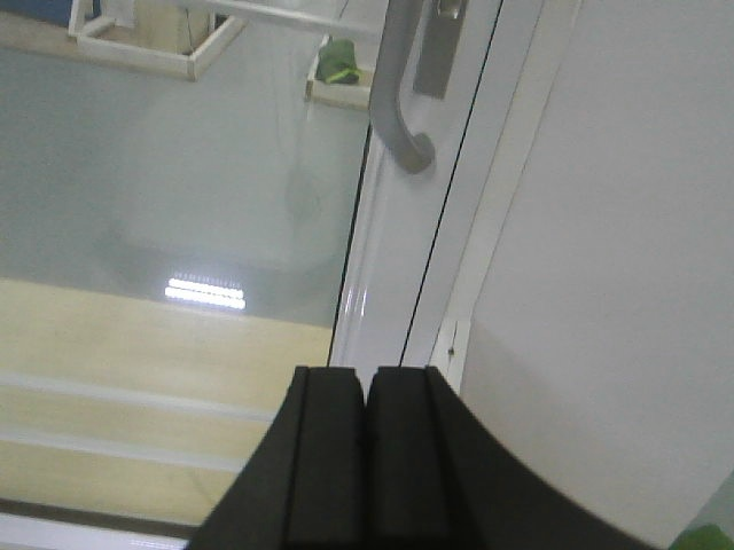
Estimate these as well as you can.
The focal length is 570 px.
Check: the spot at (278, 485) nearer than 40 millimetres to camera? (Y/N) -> N.
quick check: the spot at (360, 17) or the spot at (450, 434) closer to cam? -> The spot at (450, 434).
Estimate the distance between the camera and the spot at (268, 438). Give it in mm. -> 92 millimetres.
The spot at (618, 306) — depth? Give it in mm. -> 617 millimetres.
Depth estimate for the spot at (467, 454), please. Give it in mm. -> 85 millimetres.
